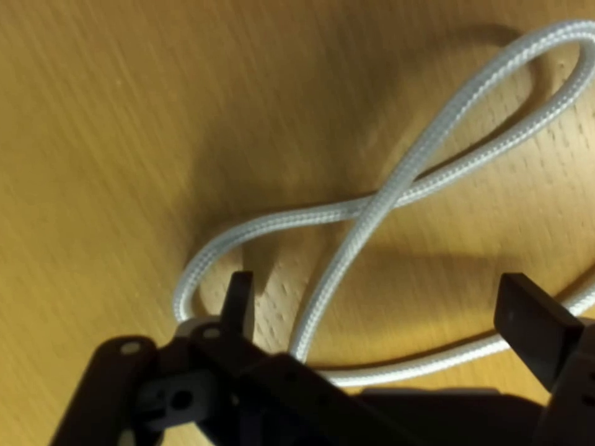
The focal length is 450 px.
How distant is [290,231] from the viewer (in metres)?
0.163

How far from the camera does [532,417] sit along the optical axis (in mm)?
89

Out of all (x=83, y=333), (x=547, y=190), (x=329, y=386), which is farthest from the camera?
(x=83, y=333)

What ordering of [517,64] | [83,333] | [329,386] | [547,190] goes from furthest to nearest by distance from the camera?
[83,333] > [547,190] > [517,64] > [329,386]

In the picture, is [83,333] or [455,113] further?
[83,333]

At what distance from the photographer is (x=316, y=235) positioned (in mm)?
163

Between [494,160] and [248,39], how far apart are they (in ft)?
0.298

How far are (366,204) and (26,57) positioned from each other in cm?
12.3

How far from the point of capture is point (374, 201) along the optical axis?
15.2 centimetres

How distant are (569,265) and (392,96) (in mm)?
88

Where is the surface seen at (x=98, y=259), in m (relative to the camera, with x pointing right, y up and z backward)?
(-0.074, -0.014, -0.168)

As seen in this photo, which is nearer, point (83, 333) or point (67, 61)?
point (67, 61)

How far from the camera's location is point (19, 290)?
0.172 m

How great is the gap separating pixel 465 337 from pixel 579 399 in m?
0.088

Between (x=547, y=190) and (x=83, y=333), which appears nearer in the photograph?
(x=547, y=190)

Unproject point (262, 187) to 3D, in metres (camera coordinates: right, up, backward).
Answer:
(-0.012, 0.013, -0.159)

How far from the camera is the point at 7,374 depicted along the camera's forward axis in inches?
7.18

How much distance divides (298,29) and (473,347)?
0.129 meters

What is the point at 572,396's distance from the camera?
0.086 meters

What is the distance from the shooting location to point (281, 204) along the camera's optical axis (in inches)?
6.33

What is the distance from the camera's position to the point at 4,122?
6.14 inches

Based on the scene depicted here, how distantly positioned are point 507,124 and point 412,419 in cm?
10.6

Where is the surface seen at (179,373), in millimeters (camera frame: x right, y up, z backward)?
(-28, -36, -109)
